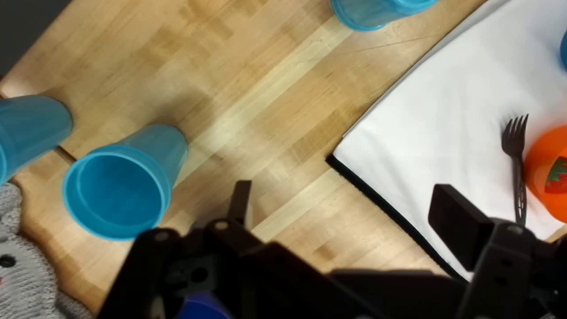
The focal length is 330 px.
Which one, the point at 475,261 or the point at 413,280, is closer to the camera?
the point at 413,280

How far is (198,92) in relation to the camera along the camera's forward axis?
13.83 inches

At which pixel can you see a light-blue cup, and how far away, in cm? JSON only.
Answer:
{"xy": [125, 183], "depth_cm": 30.8}

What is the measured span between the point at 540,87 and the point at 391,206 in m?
0.210

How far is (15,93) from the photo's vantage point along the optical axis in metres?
0.344

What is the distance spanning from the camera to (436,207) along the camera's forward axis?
15.5cm

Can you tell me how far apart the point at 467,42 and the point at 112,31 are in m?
0.366

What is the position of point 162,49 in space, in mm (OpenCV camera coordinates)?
(-125, -113, 335)

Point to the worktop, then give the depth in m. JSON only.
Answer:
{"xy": [265, 111], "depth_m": 0.361}

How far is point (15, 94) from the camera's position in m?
0.345

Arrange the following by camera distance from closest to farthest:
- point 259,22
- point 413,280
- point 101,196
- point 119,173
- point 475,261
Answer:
point 413,280 → point 475,261 → point 101,196 → point 119,173 → point 259,22

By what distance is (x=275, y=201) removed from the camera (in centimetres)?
39.8

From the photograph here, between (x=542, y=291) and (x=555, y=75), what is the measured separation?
35.3 centimetres

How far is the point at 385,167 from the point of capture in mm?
385

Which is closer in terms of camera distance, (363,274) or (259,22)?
(363,274)

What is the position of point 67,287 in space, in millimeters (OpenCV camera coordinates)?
(-282, 168, 426)

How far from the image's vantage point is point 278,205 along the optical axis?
0.400m

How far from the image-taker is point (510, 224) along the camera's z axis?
4.68 inches

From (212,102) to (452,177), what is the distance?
0.971 feet
